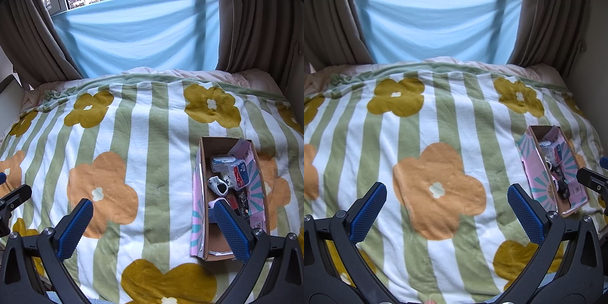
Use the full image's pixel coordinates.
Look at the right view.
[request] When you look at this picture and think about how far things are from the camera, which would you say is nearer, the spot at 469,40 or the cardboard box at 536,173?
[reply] The cardboard box at 536,173 is in front.
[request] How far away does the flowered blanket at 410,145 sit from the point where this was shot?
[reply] Maybe 44.4 cm.
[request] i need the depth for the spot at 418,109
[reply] Looks like 50.4 cm.
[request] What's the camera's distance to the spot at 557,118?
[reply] It's 55.3 cm away.
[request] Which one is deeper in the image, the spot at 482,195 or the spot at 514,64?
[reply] It's the spot at 514,64.
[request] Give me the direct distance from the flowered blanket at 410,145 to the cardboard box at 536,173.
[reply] The distance is about 42.1 cm.
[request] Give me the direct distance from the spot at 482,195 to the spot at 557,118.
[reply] Close to 53.3 cm.
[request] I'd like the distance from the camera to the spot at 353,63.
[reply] Estimated at 61.1 cm.
